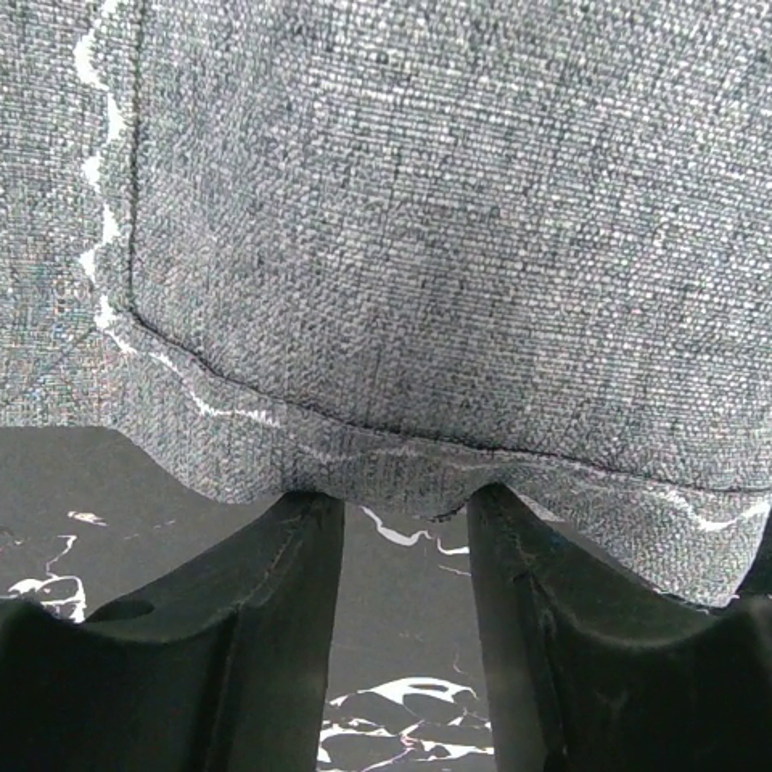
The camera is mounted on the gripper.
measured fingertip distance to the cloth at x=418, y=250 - 0.068 m
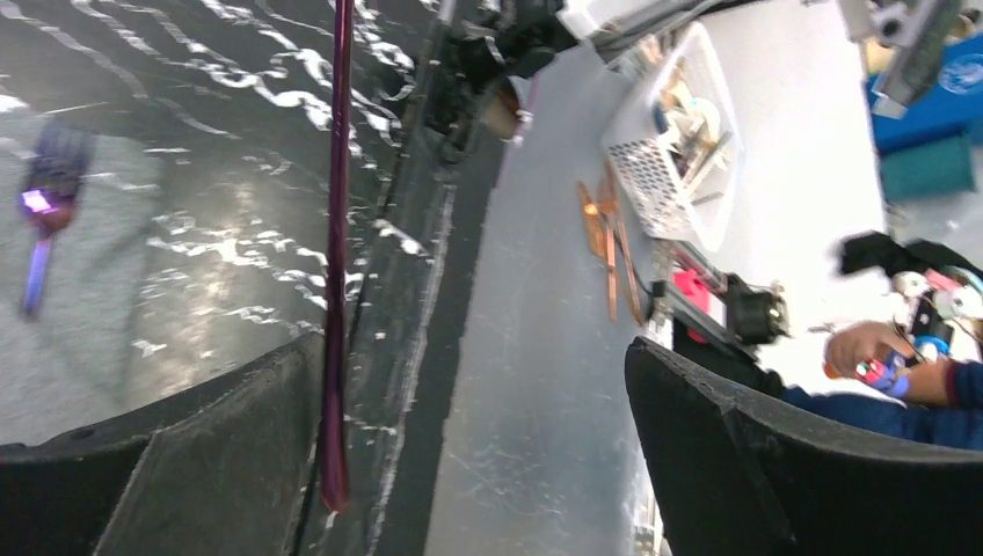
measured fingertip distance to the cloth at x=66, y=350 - 0.253 m
